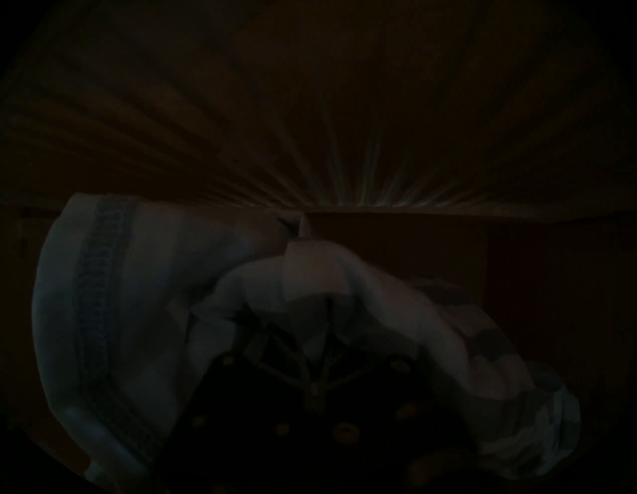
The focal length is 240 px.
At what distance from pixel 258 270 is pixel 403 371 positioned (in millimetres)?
53

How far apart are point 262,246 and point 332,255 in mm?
25

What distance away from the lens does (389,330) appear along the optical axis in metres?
0.075

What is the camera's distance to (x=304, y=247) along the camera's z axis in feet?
0.258

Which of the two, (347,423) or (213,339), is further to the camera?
(213,339)

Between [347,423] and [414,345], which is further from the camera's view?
[414,345]

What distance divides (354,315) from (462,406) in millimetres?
44

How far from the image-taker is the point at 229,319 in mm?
88

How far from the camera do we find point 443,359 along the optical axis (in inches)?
2.83

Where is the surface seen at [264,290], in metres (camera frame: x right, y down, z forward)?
(-0.016, 0.014, 0.077)

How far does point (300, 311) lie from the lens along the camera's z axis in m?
0.075

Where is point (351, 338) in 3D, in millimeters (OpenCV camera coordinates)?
(13, 32, 83)

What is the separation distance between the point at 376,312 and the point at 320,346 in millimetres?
23

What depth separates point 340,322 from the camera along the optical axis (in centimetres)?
8.2

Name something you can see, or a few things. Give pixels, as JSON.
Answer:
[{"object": "shirt", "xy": [138, 293]}]

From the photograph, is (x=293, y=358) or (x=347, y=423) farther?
(x=293, y=358)

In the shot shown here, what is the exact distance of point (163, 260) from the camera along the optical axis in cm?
7.1

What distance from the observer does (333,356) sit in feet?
0.258
